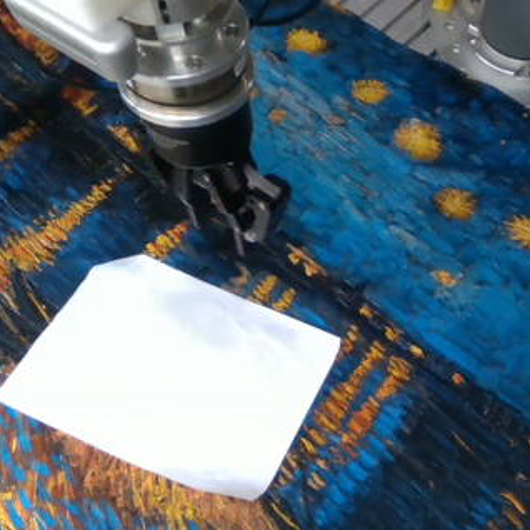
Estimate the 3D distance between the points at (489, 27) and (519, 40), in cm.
4.7
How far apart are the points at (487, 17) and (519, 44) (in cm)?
5.5
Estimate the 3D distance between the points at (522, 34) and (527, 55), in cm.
4.5
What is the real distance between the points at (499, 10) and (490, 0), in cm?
2.0
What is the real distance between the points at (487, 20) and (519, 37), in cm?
5.4
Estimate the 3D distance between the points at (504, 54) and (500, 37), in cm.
2.4
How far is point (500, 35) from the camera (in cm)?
97.7
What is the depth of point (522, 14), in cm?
92.6
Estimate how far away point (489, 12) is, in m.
0.975
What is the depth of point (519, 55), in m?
0.988
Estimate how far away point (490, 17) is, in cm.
97.5
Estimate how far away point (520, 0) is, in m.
0.918
